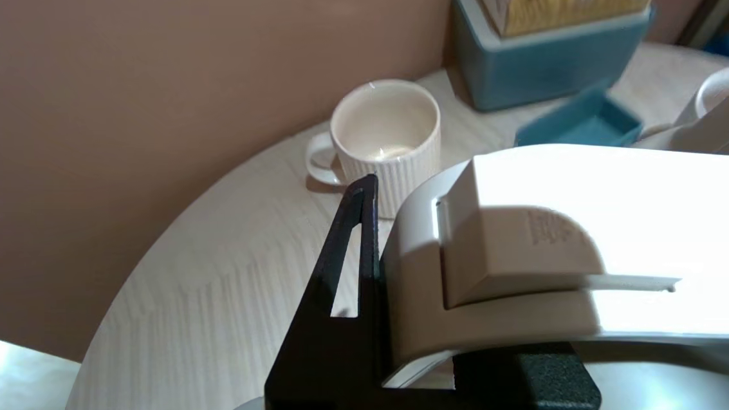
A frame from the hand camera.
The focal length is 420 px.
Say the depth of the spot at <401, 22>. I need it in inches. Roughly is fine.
Its depth is about 18 inches.
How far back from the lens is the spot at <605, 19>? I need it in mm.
382 millimeters, roughly.
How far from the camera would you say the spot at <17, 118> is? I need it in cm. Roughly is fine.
About 36 centimeters from the camera.
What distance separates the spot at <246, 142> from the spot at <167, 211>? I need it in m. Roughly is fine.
Roughly 0.13 meters in a straight line.
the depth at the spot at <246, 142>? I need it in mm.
Roughly 479 millimeters from the viewpoint.
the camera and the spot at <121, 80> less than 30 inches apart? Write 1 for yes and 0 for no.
1
